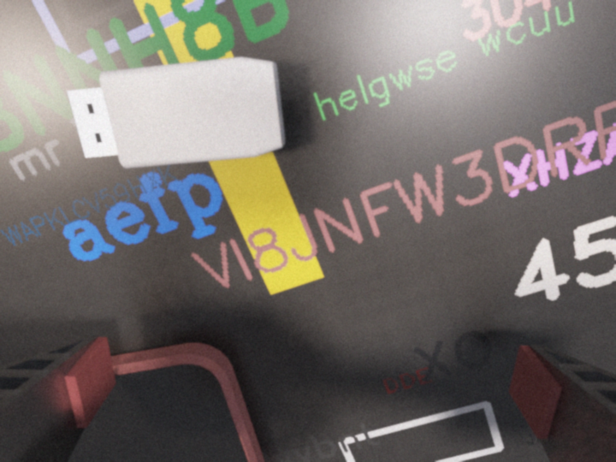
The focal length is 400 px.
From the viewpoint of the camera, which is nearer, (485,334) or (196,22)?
(196,22)

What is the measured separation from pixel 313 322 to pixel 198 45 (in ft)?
0.243

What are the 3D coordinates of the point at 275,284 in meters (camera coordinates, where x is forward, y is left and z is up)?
(0.108, 0.009, -0.014)

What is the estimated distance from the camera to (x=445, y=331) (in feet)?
0.364

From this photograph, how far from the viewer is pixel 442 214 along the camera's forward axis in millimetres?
100

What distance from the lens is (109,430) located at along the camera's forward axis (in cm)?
11.6

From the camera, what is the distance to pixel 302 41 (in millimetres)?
87

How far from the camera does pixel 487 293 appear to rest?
107 millimetres

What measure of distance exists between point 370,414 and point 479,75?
3.83 inches

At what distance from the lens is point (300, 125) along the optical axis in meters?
0.093

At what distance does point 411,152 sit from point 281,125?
3.1cm

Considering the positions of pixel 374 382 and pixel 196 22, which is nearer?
pixel 196 22

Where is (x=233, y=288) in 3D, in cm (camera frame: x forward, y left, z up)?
(10.9, 2.0, -1.6)

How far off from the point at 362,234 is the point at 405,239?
1.1 cm

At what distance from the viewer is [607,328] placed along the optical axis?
0.357 feet

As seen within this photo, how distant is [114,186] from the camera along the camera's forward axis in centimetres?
10.0

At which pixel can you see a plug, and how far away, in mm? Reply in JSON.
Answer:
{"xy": [182, 112], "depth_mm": 83}
